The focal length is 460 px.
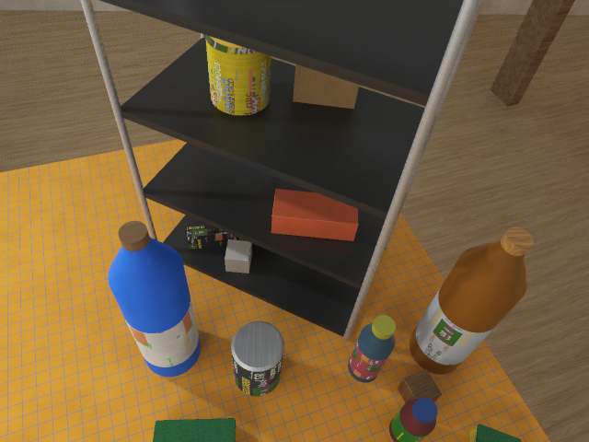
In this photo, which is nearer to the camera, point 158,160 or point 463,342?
point 463,342

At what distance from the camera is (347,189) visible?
0.528 m

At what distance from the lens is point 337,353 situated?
0.745 meters

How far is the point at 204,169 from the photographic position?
74.9 cm

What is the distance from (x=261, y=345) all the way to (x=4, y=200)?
2.050 feet

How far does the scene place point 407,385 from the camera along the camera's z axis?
678mm

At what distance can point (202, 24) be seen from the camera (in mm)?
438

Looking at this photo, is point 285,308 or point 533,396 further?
point 533,396

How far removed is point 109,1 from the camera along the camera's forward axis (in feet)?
1.531

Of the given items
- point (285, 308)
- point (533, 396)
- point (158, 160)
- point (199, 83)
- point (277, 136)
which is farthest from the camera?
point (533, 396)

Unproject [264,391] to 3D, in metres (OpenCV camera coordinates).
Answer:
(-0.044, 0.254, 0.678)

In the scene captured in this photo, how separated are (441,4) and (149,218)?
1.746 feet

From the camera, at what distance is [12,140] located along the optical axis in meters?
1.983

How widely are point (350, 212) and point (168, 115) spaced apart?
282mm

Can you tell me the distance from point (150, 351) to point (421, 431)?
380 millimetres

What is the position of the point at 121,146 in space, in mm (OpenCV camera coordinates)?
(-763, -326, 2005)

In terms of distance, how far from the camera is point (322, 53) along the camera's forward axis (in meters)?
0.417
